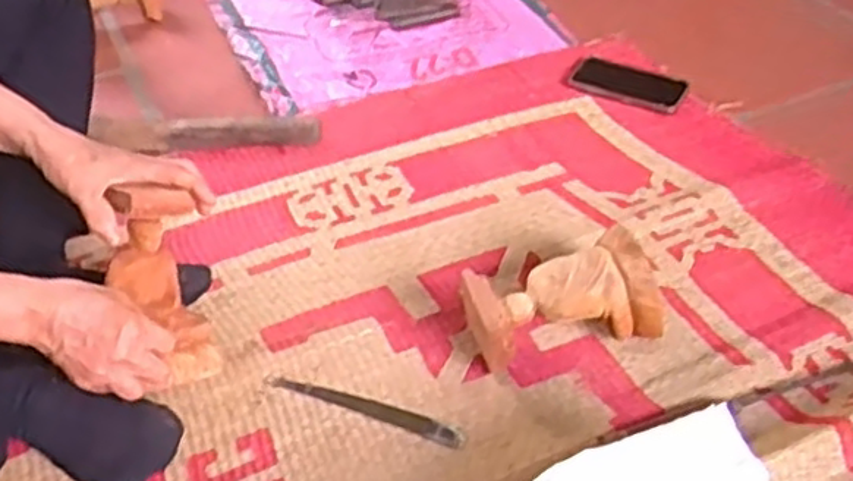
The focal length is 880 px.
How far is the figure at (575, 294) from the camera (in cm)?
85.1
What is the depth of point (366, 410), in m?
0.82
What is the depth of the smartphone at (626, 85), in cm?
120.7
